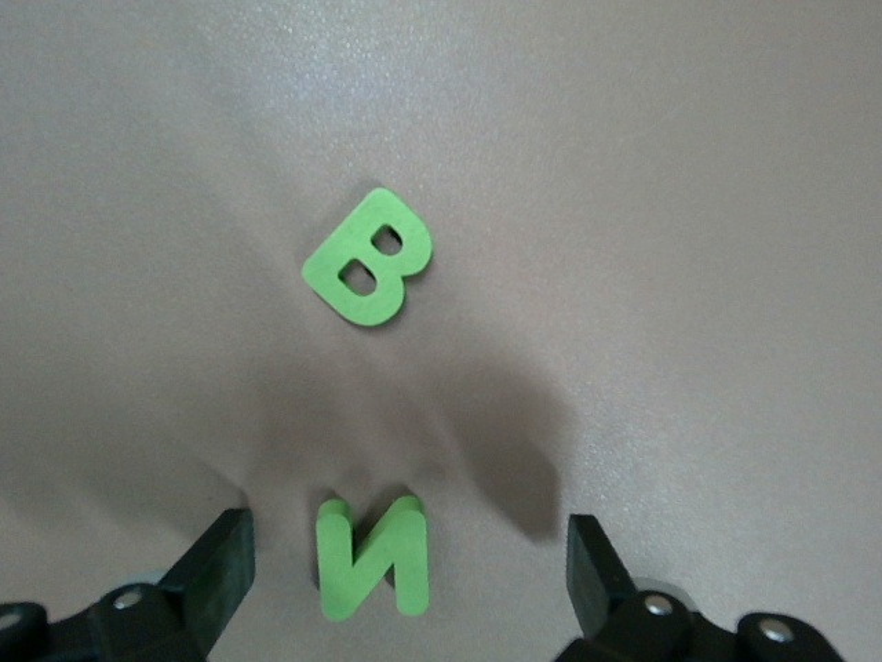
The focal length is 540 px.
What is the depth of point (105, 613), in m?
0.101
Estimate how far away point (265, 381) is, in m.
0.142
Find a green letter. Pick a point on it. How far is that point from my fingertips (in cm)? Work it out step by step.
Where the fingertips would meet: at (411, 539), depth: about 16.4 cm
Green letter: at (396, 541), depth: about 14.4 cm
Ahead = object depth - fingertip depth = 14.4 - 16.4 = -2.0 cm
Right of the fingertips: about -0.3 cm
Down from the fingertips: about -0.7 cm
Distance = sqrt(ahead^2 + right^2 + down^2) = sqrt((-2.0)^2 + (-0.3)^2 + (-0.7)^2) = 2.1 cm
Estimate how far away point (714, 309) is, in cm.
14.9
